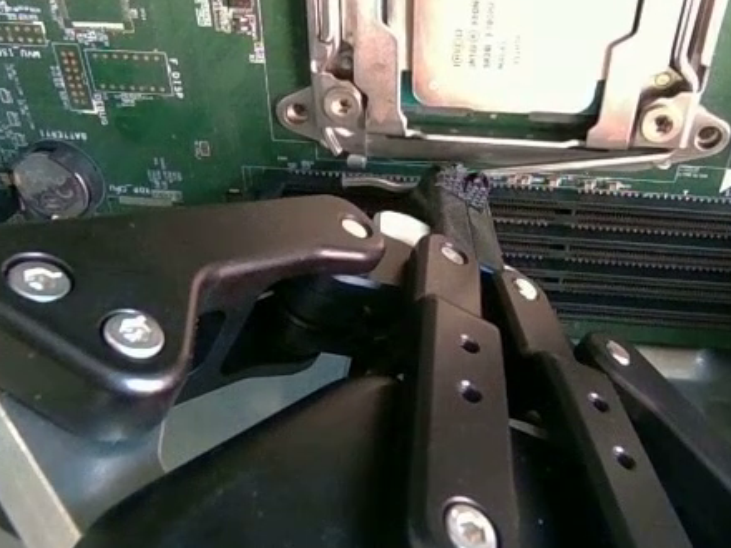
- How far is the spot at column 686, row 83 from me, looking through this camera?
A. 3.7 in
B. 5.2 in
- B
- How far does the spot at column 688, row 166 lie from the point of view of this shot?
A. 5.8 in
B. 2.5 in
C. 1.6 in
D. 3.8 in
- A
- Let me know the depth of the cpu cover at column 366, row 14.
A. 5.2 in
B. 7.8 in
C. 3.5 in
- A
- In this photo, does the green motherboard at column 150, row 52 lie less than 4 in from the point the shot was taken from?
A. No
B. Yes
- A
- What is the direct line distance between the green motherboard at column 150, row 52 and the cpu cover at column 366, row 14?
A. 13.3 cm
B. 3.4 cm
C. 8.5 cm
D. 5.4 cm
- D
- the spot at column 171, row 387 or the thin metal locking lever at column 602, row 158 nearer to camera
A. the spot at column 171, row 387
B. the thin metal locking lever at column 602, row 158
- A
